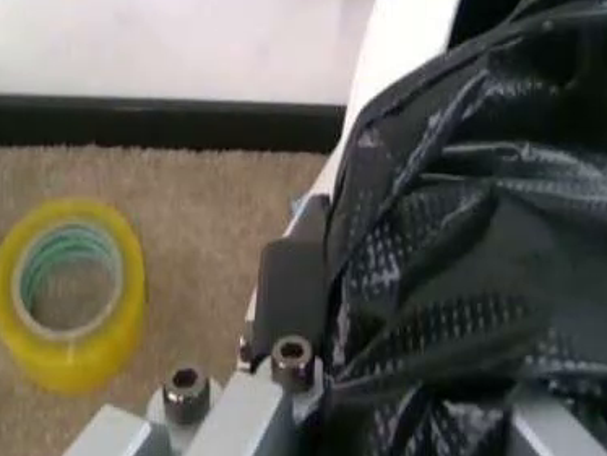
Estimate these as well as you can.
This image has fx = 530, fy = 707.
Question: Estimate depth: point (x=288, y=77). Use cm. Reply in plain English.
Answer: In camera coordinates, point (x=288, y=77) has a depth of 53.4 centimeters.

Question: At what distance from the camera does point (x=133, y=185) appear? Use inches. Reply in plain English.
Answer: Along the camera's viewing axis, point (x=133, y=185) is 21.0 inches out.

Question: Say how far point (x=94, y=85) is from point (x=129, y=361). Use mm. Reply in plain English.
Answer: Going straight from point (x=94, y=85) to point (x=129, y=361) covers 200 millimeters.

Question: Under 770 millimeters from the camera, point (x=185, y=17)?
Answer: Yep

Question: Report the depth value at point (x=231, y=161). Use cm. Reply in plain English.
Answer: The estimated depth of point (x=231, y=161) from the camera is 57.2 centimeters.

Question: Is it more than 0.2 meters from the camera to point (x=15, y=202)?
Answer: Yep

